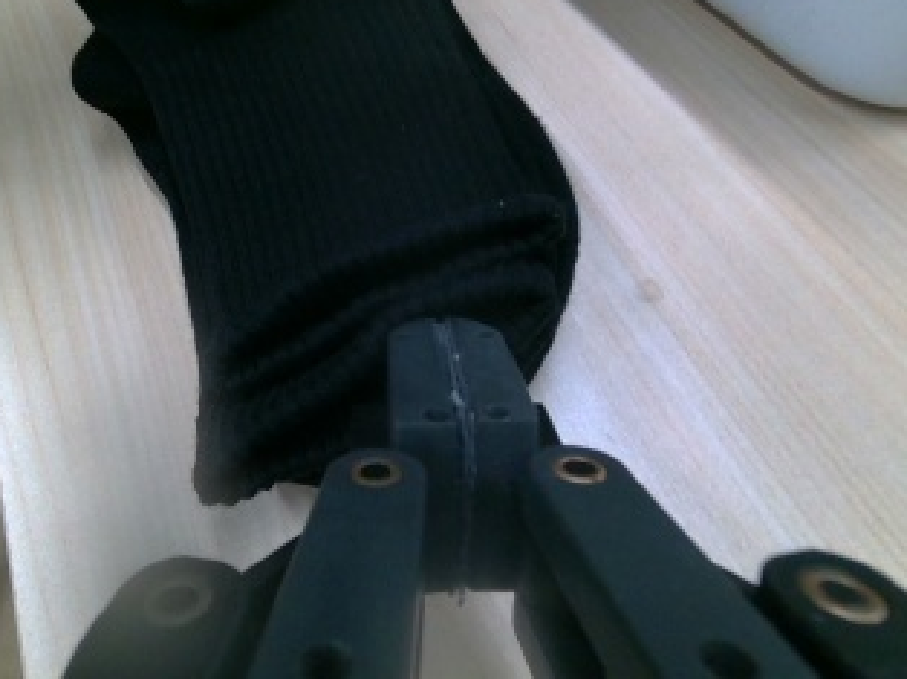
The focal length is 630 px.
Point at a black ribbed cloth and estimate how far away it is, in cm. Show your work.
Location: (342, 145)
Opposite edges: (181, 235), (540, 128)
Size in the image = √((540 − 181)² + (235 − 128)²) = 375 px
True size ≈ 8.3 cm
Depth = focal length × true size ÷ size in the image = 630 × 8.3 ÷ 375 = 13.9 cm
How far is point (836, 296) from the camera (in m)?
0.137
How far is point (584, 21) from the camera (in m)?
0.183
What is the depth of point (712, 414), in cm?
12.9
